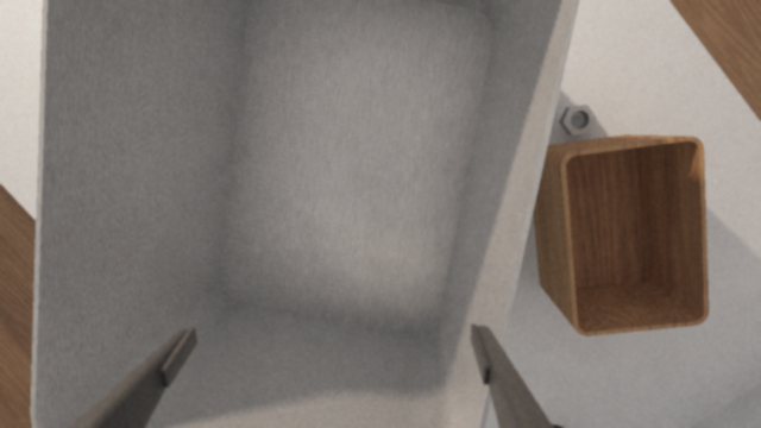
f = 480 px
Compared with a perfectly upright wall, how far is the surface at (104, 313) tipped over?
0 deg
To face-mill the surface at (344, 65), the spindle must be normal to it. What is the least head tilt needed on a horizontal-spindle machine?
90 deg
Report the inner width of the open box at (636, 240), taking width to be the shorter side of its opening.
11.7 cm
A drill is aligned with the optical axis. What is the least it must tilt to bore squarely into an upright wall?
79 deg
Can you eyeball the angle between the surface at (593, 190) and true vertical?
90 deg
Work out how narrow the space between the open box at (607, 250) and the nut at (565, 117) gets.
0.8 cm
